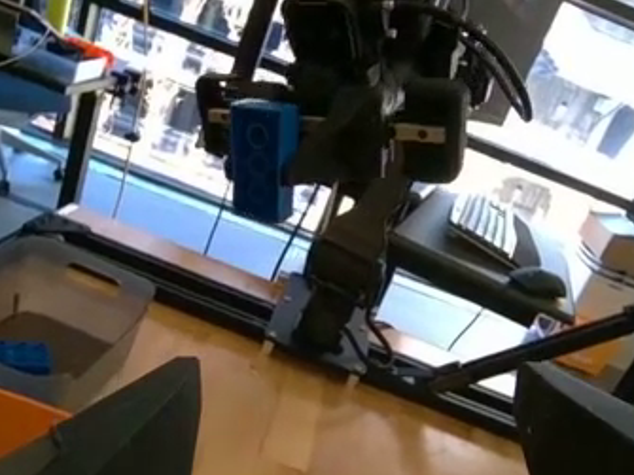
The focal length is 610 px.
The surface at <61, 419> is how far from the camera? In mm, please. About 337 mm
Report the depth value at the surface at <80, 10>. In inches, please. About 132.5 in
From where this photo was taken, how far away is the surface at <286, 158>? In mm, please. About 357 mm
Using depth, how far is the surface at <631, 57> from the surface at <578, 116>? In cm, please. About 39.2 cm
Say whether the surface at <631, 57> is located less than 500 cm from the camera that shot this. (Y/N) Y
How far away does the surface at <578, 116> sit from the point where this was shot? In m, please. About 3.523 m
